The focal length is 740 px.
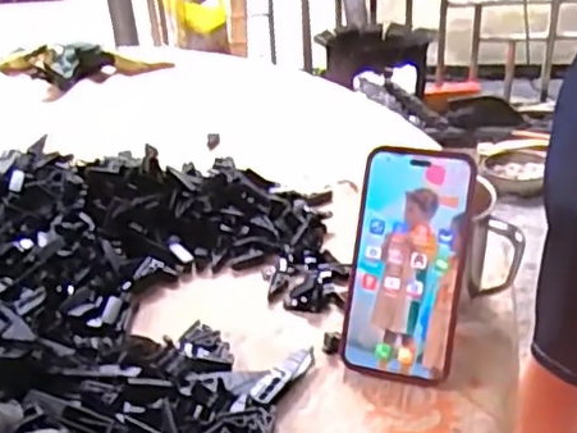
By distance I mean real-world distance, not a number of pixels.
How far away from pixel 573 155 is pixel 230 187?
41.4 cm

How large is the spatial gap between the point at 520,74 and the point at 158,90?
182.1 centimetres

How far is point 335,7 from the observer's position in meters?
2.495

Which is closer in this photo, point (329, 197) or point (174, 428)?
point (174, 428)

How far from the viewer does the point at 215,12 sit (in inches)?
94.85

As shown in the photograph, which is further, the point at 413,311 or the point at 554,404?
the point at 554,404

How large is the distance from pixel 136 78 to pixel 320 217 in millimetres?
498

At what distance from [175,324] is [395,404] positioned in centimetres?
18.5

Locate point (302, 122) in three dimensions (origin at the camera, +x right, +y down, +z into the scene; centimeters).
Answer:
(1.7, -11.7, 92.2)

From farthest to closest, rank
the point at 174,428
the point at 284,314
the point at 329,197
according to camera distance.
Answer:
the point at 329,197
the point at 284,314
the point at 174,428

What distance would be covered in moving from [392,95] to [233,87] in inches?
49.52

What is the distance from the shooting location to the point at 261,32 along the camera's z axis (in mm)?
2618

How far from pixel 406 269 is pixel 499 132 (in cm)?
199.0

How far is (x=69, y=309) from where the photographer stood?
22.34 inches

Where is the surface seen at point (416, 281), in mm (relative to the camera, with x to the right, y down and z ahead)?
(89, 45, 517)

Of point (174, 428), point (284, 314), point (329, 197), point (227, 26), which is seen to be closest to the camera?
point (174, 428)

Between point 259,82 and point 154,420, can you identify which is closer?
point 154,420

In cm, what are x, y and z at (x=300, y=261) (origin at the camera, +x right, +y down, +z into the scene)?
(1.0, 3.9, 63.1)

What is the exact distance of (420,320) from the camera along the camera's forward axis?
0.514m

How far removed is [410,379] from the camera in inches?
20.35

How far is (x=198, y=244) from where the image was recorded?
660mm

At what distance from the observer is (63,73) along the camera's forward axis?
41.34 inches

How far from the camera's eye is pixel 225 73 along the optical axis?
1060 mm
